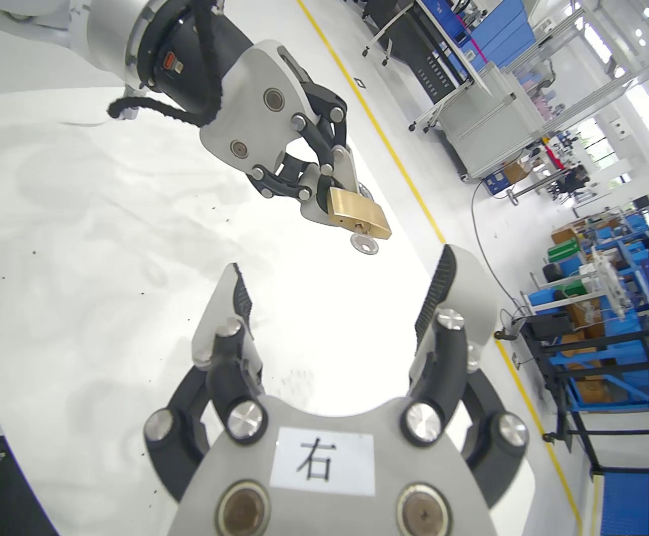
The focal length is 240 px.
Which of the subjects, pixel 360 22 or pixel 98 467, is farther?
pixel 360 22

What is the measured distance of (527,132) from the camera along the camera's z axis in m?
2.58

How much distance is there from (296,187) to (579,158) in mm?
7933

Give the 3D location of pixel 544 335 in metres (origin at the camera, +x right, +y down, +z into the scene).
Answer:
(1.773, 0.664, 1.952)

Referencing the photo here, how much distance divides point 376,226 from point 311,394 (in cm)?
24.0

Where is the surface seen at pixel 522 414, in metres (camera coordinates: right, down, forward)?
(1.552, 1.295, 1.870)

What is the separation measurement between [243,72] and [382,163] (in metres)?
2.21

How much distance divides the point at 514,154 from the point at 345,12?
295.6 cm

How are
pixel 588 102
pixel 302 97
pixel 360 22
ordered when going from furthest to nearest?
pixel 360 22 → pixel 588 102 → pixel 302 97

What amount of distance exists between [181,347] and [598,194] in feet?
28.06

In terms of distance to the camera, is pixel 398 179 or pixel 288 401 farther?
pixel 398 179

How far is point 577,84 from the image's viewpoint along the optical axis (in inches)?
89.89

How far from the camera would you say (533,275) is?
3238mm

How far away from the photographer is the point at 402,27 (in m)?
2.72

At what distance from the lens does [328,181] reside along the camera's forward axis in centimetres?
17.5

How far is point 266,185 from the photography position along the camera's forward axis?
170mm

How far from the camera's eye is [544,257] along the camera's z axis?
13.124 ft

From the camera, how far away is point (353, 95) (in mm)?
2331

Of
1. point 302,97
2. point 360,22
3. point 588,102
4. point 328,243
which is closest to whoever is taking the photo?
point 302,97

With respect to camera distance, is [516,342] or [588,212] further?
[588,212]

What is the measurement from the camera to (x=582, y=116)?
2.43 meters

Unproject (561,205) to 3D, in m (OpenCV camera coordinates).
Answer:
(5.921, -1.290, 6.030)

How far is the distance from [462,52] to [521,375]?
3233 mm
